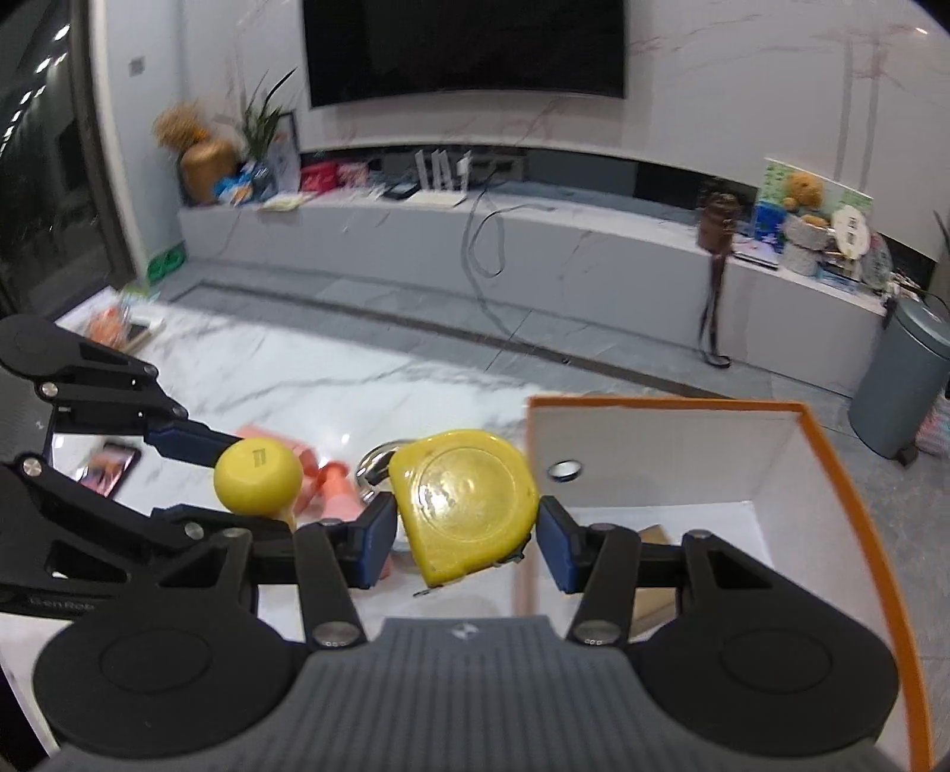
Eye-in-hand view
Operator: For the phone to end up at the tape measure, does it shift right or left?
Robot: right
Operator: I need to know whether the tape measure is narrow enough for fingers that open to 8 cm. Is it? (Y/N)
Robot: Y
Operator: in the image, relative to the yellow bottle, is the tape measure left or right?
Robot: right
